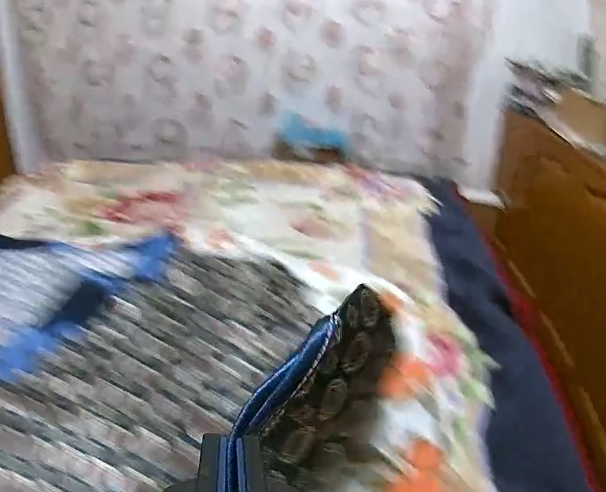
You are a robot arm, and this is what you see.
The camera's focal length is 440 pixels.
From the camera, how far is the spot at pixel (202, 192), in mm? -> 1233 millimetres
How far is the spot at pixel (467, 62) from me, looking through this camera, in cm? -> 193.1 centimetres
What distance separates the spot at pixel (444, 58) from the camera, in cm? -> 192.7 centimetres
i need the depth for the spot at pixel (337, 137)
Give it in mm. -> 2063 millimetres
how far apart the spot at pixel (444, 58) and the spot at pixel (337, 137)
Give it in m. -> 0.657 metres
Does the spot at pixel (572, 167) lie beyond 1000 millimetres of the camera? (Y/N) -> Y
